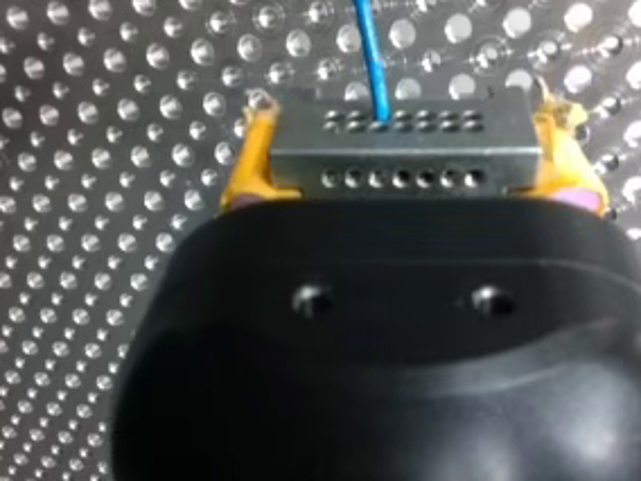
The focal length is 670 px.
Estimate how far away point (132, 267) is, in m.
0.32
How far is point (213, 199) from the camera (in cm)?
29.4
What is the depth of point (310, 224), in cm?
8.6
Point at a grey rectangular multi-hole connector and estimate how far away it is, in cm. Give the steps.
Pixel: (454, 147)
Edge pixels: (271, 153), (537, 142)
Size in the image = √((537 − 271)² + (153 − 142)²) = 266 px
Physical size ≈ 4.8 cm
Distance from the camera = focal length × physical size / size in the image = 670 × 4.8 / 266 = 12.1 cm
